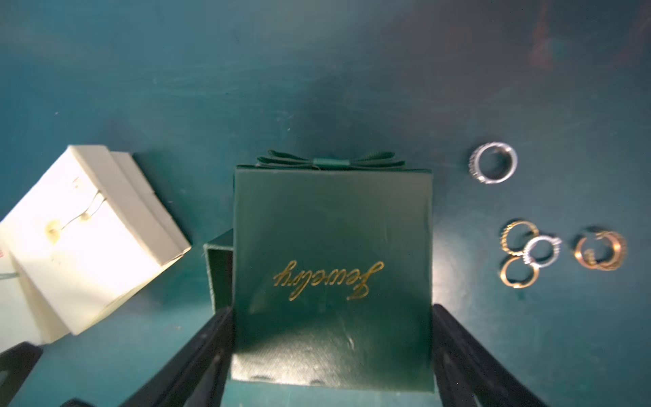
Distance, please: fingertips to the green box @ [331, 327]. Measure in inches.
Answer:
0.4 in
